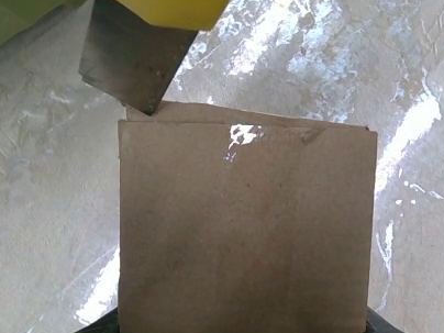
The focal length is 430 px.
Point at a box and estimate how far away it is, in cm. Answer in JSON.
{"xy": [243, 294], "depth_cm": 10.3}
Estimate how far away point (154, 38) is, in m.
0.077
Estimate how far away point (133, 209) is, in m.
0.100
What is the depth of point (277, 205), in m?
0.101
